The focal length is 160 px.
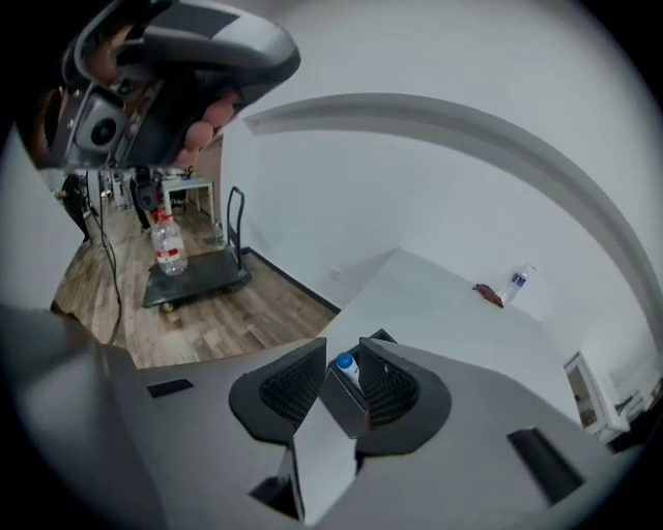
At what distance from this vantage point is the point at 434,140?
0.482 meters

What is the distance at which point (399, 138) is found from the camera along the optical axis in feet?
1.809

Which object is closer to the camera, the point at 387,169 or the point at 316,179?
the point at 387,169

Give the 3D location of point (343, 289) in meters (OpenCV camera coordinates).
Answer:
(0.055, 0.178, 1.015)

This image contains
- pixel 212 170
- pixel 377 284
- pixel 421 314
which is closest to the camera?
pixel 421 314

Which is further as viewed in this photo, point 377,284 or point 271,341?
point 271,341

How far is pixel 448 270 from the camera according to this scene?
631 millimetres

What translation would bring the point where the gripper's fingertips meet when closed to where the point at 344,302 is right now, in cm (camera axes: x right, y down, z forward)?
(7.2, 22.6, 94.3)

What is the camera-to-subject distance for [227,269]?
39.43 inches

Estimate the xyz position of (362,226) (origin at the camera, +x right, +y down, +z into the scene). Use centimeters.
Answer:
(14.1, -18.8, 79.8)

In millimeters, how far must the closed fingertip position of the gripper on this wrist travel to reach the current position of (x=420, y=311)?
370

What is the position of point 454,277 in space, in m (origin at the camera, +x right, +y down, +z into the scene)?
(0.517, 0.069, 0.582)

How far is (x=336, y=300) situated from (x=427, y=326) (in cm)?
79.0

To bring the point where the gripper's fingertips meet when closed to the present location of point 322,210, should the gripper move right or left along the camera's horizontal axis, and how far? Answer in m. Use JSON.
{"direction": "left", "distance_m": 0.066}

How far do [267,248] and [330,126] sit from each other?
1.060m

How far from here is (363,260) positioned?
2.837 ft

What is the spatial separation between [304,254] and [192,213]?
95.19 inches

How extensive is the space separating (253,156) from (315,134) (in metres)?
0.667

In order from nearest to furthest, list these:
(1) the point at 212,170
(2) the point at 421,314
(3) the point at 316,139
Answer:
1. (2) the point at 421,314
2. (3) the point at 316,139
3. (1) the point at 212,170

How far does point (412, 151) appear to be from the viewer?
0.547 meters

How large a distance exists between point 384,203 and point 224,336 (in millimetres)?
1116

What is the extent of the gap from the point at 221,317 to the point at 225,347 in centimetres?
21.8

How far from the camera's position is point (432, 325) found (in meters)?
0.340

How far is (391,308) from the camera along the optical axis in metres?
0.374

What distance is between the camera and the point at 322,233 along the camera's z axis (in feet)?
3.119

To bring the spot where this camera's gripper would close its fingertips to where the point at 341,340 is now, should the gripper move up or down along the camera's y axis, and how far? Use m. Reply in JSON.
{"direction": "down", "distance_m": 0.096}

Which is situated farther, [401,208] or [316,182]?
[316,182]
